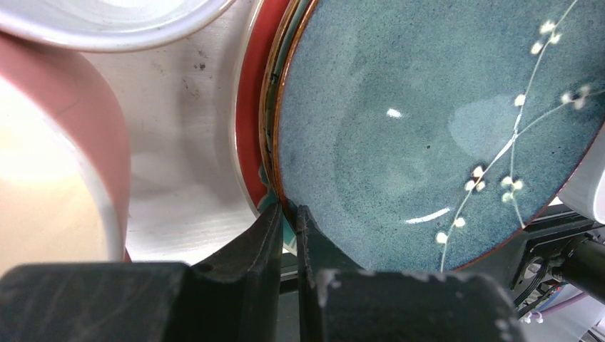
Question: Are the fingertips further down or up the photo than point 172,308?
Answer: Up.

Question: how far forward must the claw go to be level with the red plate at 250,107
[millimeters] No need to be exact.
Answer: 23

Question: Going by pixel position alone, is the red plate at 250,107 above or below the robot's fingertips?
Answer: Above.

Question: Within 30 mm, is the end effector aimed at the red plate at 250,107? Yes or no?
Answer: No.

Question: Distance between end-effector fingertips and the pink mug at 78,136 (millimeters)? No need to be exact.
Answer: 106

